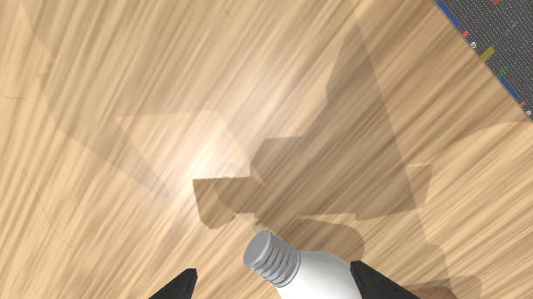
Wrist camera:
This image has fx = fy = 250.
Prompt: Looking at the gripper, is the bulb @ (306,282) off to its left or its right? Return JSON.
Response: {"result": "right"}

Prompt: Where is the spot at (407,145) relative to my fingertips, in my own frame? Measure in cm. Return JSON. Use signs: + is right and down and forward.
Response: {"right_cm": 8.3, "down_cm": -6.7, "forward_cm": 3.3}

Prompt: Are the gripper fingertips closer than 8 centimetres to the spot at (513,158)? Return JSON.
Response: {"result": false}

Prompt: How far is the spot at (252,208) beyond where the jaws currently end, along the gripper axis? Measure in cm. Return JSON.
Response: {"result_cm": 3.3}

